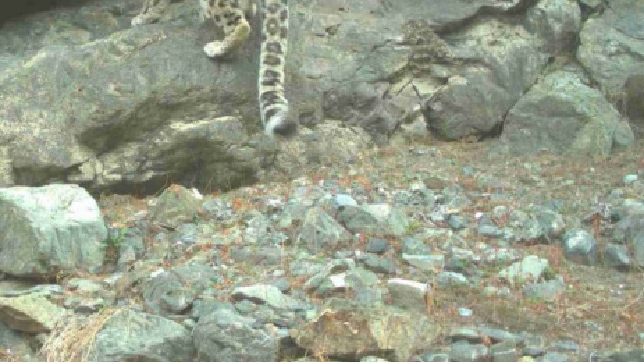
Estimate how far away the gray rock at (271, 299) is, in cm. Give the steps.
Endpoints: (233, 289), (303, 307)
Physical size ≈ 39.6 cm
Apparent size = √((303 − 233)² + (307 − 289)²) = 72 px
Focal length ≈ 1080 px
Depth = focal length × physical size / apparent size = 1080 × 39.6 / 72 = 594.0 cm
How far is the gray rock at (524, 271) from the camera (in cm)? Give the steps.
Endpoints: (505, 281), (547, 259)
Physical size ≈ 27.6 cm
Apparent size = √((547 − 505)² + (281 − 259)²) = 47 px
Depth = focal length × physical size / apparent size = 1080 × 27.6 / 47 = 634.2 cm
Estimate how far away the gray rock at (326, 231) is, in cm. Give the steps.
Endpoints: (301, 218), (346, 245)
Physical size ≈ 32.8 cm
Apparent size = √((346 − 301)² + (245 − 218)²) = 52 px
Depth = focal length × physical size / apparent size = 1080 × 32.8 / 52 = 681.2 cm
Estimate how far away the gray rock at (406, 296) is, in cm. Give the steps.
Endpoints: (388, 294), (430, 294)
Physical size ≈ 22.9 cm
Apparent size = 430 − 388 = 42 px
Depth = focal length × physical size / apparent size = 1080 × 22.9 / 42 = 588.9 cm
